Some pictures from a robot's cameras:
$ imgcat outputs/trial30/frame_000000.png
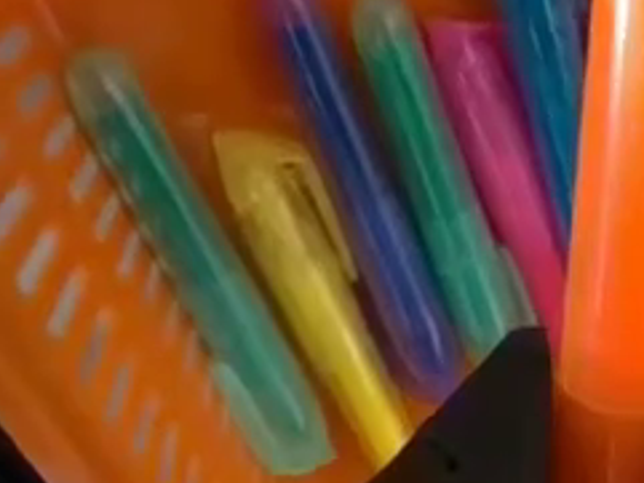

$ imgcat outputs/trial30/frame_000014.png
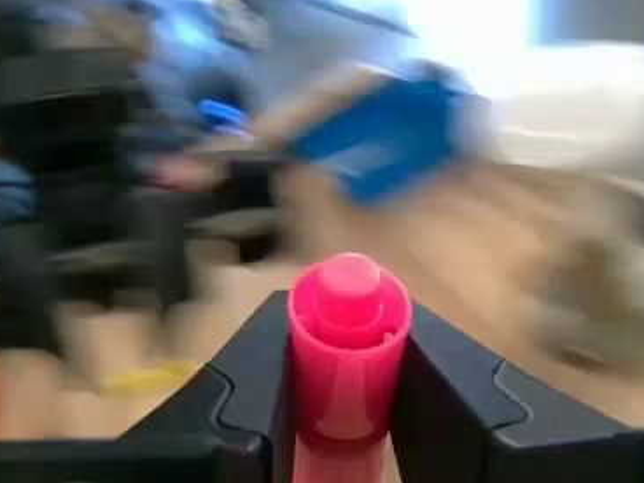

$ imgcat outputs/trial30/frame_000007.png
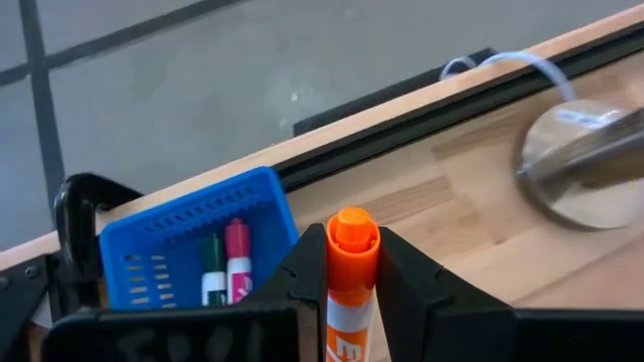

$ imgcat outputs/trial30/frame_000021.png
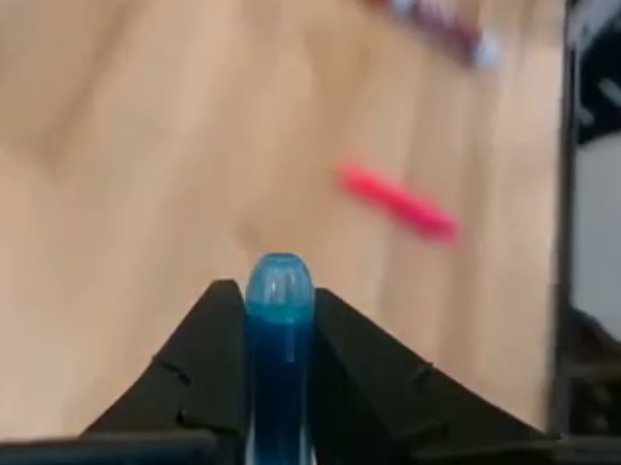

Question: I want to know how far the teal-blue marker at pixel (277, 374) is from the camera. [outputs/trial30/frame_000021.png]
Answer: 9.0 cm

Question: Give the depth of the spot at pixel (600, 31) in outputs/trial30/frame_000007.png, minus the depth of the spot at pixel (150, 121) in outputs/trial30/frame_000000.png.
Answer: 11.9 cm

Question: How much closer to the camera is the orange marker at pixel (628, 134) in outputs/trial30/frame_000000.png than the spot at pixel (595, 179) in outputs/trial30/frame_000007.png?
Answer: 14.5 cm

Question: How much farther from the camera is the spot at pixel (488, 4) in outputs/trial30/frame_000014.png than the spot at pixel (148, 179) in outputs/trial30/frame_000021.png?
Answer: 272.1 cm

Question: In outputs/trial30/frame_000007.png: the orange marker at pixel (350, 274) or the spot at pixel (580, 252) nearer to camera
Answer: The orange marker at pixel (350, 274)

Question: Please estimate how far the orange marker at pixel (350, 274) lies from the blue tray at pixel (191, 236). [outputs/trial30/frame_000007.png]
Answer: 18.1 cm

